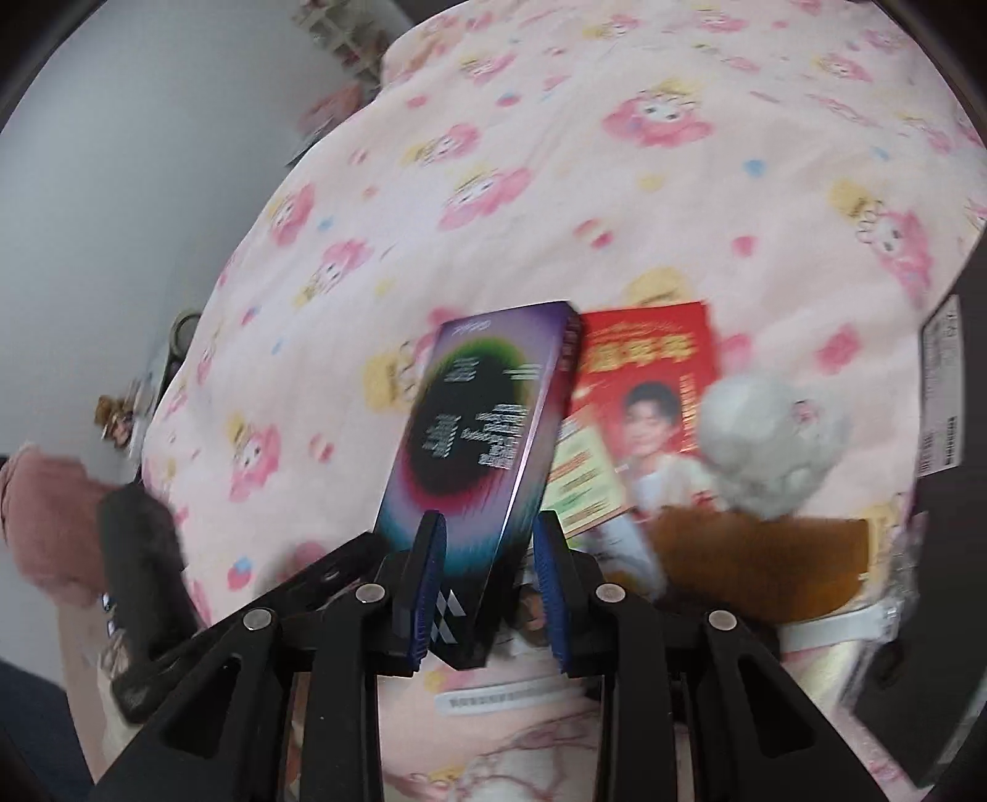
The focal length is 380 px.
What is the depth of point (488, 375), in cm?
18.6
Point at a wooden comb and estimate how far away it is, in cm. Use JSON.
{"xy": [759, 568], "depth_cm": 12.1}
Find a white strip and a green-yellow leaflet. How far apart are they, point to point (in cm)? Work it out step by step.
White strip: at (506, 698), depth ≈ 15.8 cm
Green-yellow leaflet: at (583, 475), depth ≈ 16.2 cm
Difference across the image ≈ 12.2 cm
Depth difference = 16.2 − 15.8 = 0.4 cm
Total distance = √(difference across the image² + depth difference²) = √(12.2² + 0.4²) = 12.2 cm
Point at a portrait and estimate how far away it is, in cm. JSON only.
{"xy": [654, 371], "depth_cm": 16.1}
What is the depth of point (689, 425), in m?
0.149
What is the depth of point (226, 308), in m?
0.409
